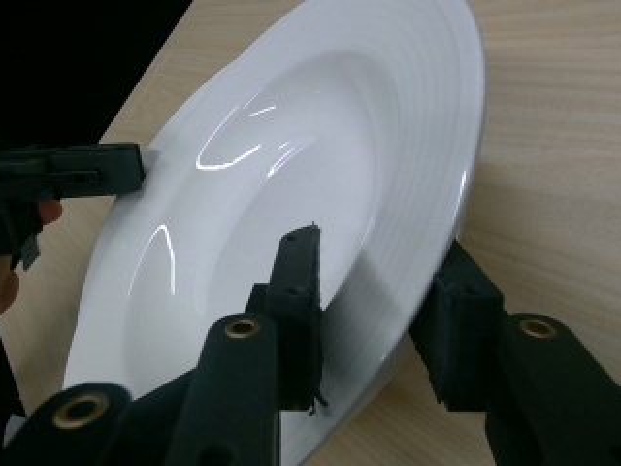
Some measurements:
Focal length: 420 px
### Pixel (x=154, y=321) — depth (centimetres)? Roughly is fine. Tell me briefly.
The distance from the camera to pixel (x=154, y=321) is 20 cm.

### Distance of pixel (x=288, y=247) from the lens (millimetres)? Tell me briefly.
The camera is separated from pixel (x=288, y=247) by 89 mm.

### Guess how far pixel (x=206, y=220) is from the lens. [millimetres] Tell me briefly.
Pixel (x=206, y=220) sits 222 mm from the camera.

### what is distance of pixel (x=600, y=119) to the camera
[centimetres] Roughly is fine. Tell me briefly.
Looking through the camera, pixel (x=600, y=119) is about 15 cm away.

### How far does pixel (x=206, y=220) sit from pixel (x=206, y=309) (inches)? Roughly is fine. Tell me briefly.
The segment joining pixel (x=206, y=309) and pixel (x=206, y=220) has a length of 2 in.

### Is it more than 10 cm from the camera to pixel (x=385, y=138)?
yep

